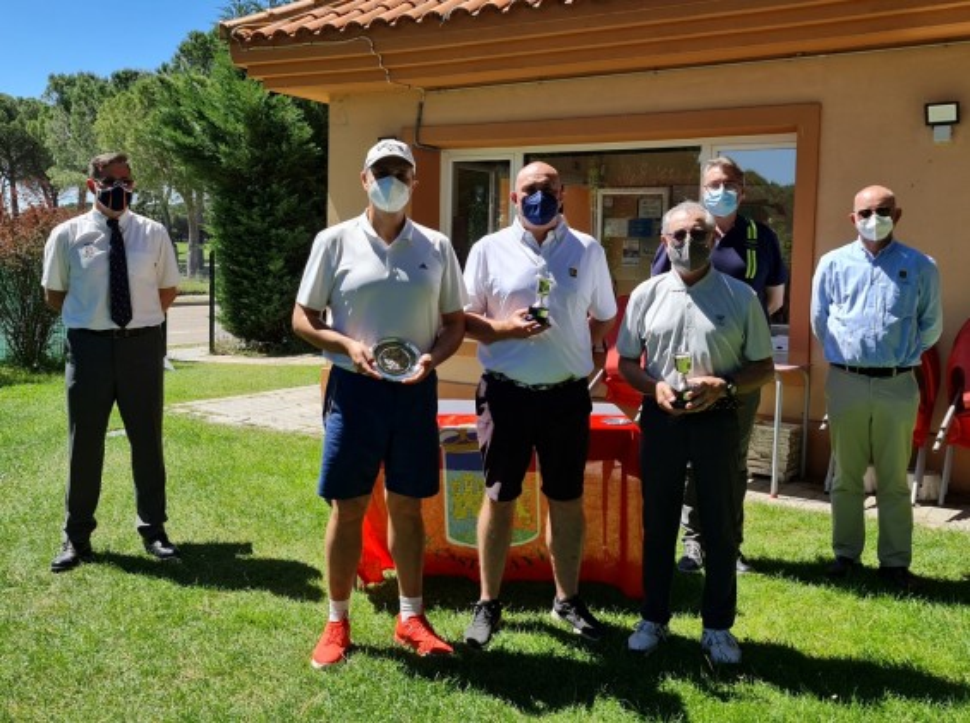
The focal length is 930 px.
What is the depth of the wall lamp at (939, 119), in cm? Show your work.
Opposite edges: (941, 101), (941, 142)
Actual span ≈ 27.3 cm
Span in the image = 142 − 101 = 41 px
Depth = focal length × actual span ÷ span in the image = 930 × 27.3 ÷ 41 = 619.2 cm
